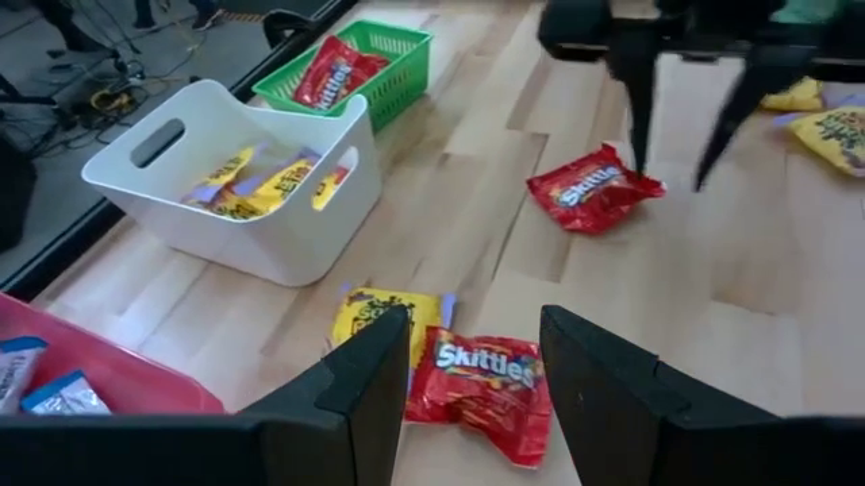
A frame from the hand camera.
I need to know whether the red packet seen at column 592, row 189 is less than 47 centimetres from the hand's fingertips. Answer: Yep
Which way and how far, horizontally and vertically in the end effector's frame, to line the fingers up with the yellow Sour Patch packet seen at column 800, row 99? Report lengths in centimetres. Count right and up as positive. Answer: 27.8, 4.9
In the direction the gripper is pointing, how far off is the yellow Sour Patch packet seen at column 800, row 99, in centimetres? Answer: 26.8
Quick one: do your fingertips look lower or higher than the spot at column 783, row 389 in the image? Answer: Higher
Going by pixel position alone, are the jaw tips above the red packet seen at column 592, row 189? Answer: Nope
